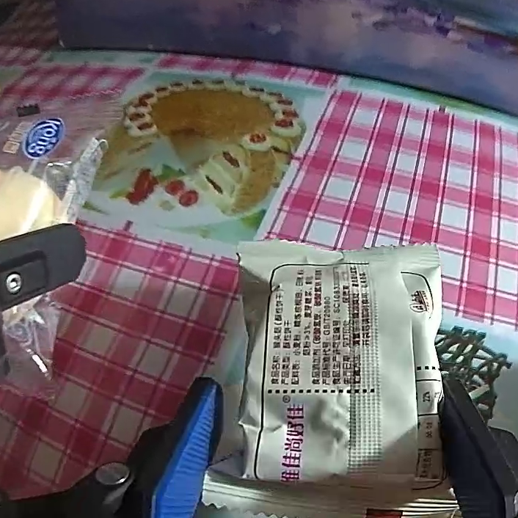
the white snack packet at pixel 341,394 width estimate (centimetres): 5
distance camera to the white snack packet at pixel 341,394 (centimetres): 11
